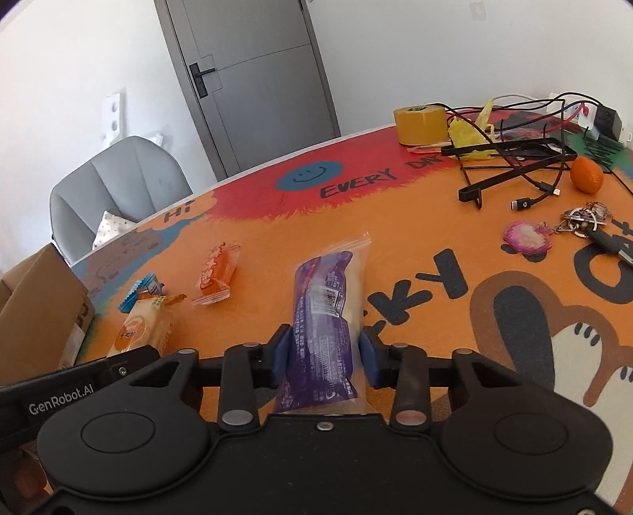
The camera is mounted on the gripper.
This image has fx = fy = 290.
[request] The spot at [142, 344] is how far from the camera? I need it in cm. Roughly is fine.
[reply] 15
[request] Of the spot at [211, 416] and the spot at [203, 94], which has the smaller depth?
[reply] spot at [211, 416]
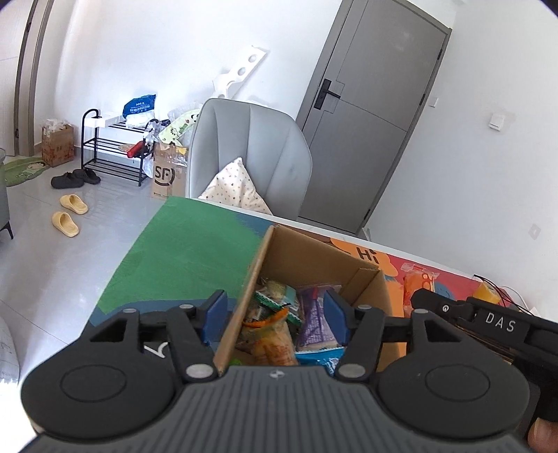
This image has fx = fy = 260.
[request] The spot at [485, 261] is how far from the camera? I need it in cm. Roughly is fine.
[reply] 84
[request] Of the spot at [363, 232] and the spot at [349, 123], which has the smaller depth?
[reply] spot at [349, 123]
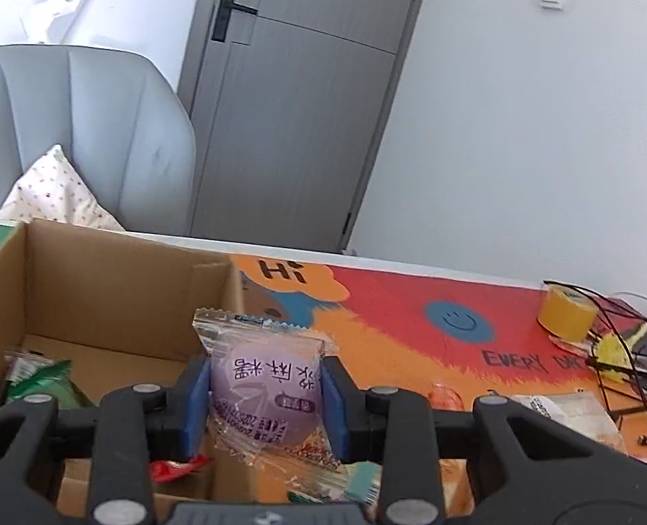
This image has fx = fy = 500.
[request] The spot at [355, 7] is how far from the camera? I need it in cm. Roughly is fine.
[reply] 172
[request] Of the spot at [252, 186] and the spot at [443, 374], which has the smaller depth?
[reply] spot at [443, 374]
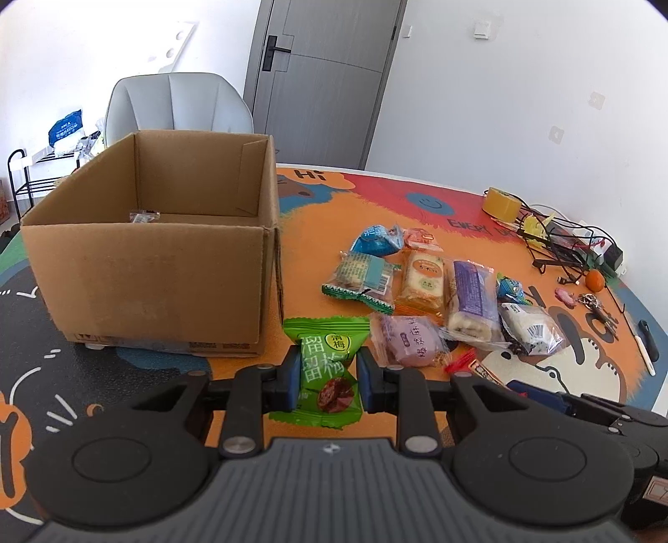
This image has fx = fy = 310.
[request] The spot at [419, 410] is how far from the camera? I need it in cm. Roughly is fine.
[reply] 7
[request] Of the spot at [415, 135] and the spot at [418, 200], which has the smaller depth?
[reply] spot at [418, 200]
